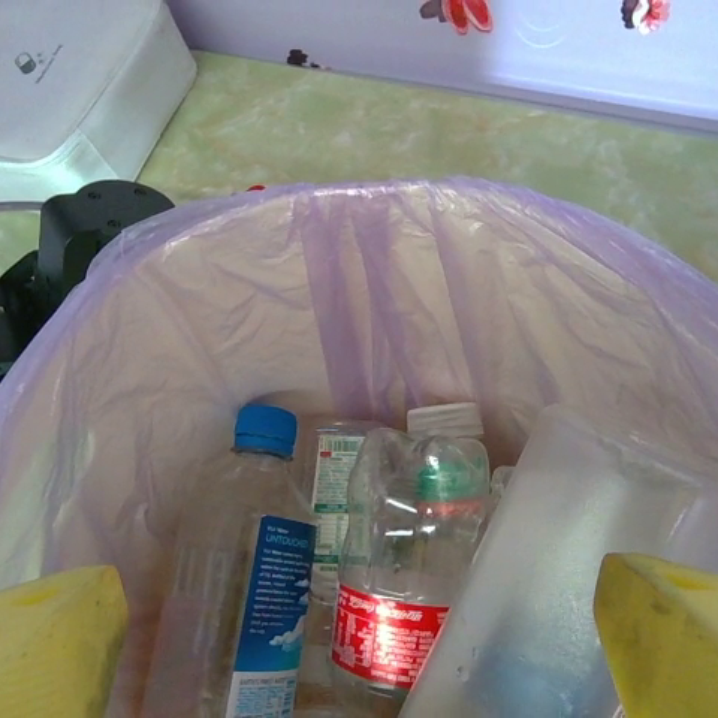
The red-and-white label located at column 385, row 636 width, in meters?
about 0.041 m
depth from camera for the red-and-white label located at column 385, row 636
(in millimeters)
about 224 mm
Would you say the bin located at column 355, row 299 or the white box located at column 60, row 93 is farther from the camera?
the white box
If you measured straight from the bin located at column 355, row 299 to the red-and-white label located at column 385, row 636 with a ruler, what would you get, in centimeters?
about 13.4 cm
